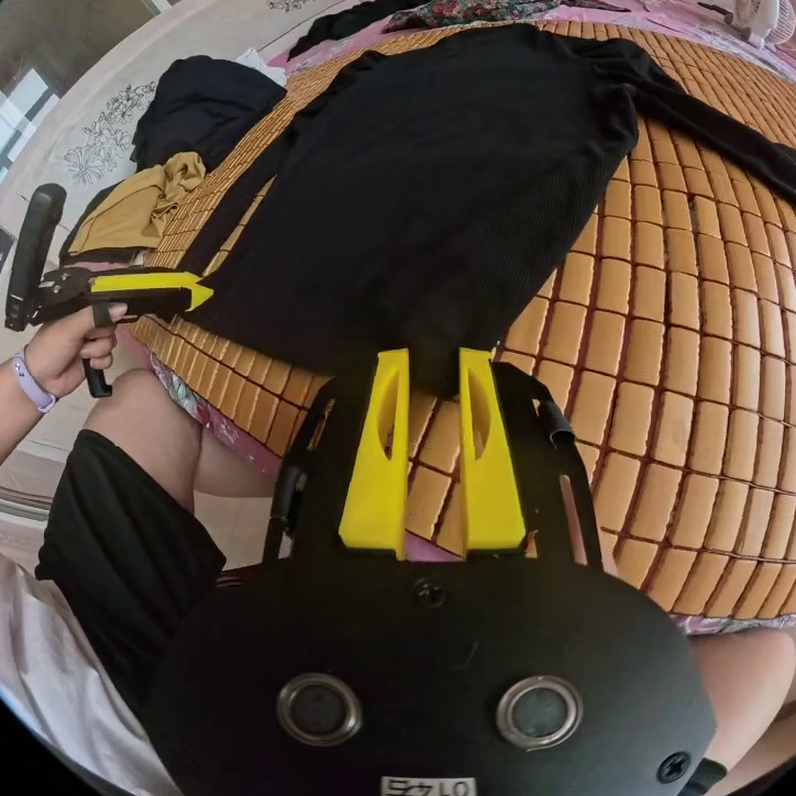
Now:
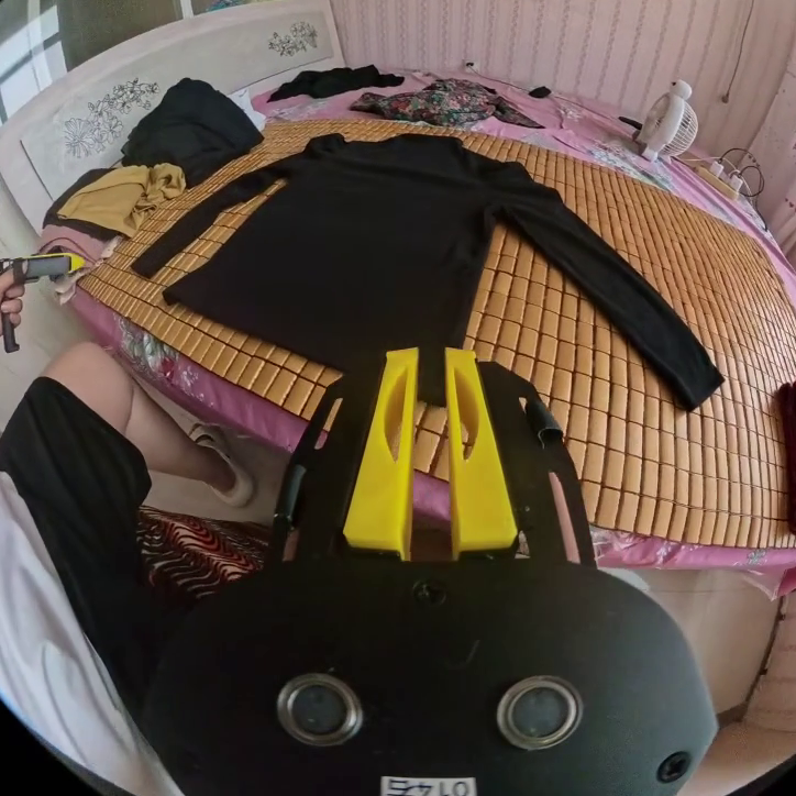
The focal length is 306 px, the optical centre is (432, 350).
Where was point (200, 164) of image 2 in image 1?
[218, 141]
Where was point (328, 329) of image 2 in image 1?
[422, 341]
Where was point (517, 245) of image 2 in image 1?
[696, 151]
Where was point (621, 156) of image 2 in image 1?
[730, 41]
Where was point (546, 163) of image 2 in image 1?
[660, 44]
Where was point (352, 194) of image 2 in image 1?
[414, 108]
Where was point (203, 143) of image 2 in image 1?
[216, 117]
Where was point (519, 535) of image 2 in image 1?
on the gripper
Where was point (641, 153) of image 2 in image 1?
[746, 39]
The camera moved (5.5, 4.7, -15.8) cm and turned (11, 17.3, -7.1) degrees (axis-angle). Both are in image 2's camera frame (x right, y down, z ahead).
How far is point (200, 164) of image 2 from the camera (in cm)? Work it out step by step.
Match in image 1: (218, 141)
Lens distortion: too large to triangulate
Depth by eye ≈ 55.5 cm
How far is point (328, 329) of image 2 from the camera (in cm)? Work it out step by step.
Match in image 1: (422, 341)
Lens distortion: small
Corrected for the turn = (422, 341) rotated by (-11, -17.3, 7.1) degrees = (322, 394)
Shift in y = 394 − 329 = 65 px
Pixels from centre = 394 − 350 = 44 px
Depth = (focal length × move down − pixels from centre × move ahead) ÷ shift = (306 × 4.7 − 44 × (-15.8)) ÷ 65 = (1438.2 − (-695.2)) ÷ 65 = 2133.4 ÷ 65 = 32.8 cm
